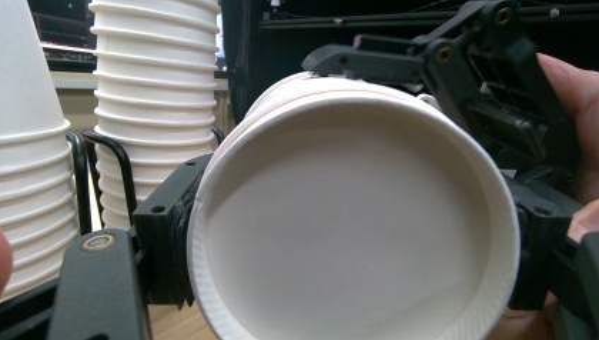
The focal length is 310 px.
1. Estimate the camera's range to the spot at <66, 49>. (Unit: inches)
Looks like 61.8 inches.
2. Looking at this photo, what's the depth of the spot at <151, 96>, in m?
0.206 meters.
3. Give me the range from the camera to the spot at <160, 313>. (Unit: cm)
Roughly 23.3 centimeters.
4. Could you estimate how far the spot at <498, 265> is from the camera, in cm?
Approximately 7.2 centimeters.
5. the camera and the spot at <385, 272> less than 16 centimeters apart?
Yes.
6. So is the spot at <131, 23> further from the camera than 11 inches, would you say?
No.
